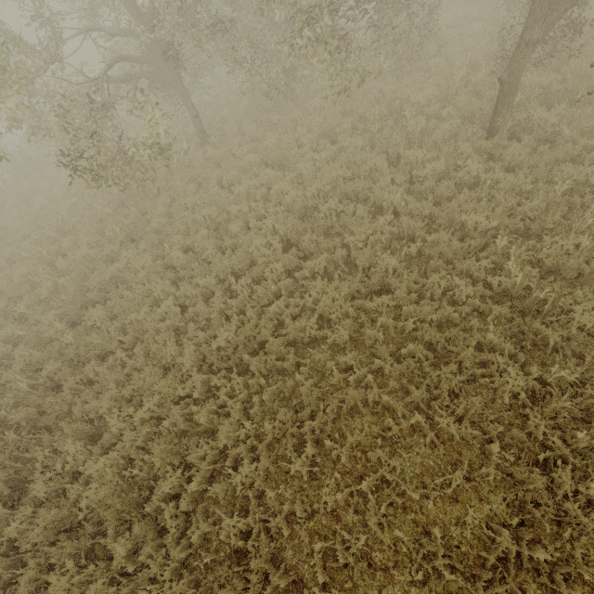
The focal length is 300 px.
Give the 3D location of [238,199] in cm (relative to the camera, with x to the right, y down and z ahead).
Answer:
(-174, -294, 892)

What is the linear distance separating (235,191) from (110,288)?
15.3ft

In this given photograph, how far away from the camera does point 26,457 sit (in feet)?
20.1

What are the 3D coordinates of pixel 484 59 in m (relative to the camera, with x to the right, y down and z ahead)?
(5.67, -7.19, 9.00)

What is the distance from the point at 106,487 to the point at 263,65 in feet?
40.1

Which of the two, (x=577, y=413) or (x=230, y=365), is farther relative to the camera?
(x=230, y=365)

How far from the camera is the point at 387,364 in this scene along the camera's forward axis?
17.7 feet

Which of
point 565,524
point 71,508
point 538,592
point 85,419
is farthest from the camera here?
point 85,419

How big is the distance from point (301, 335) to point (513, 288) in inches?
160

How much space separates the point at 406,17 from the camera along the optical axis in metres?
9.73

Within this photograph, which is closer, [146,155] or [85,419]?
[85,419]

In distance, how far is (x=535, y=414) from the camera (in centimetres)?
414

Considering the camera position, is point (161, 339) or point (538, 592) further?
point (161, 339)

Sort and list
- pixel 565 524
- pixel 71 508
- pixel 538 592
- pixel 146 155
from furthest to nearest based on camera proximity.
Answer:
1. pixel 146 155
2. pixel 71 508
3. pixel 565 524
4. pixel 538 592

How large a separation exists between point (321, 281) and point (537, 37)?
6.41m

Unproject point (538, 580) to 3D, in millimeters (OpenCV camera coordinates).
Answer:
(2830, 3319, 3477)

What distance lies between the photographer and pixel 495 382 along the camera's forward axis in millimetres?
4508

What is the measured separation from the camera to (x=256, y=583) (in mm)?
4246

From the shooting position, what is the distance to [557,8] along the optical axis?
18.2 ft

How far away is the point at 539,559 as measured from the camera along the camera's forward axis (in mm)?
3414

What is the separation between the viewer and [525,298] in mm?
5191

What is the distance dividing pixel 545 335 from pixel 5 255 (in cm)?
1620

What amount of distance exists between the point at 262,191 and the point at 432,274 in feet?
18.6
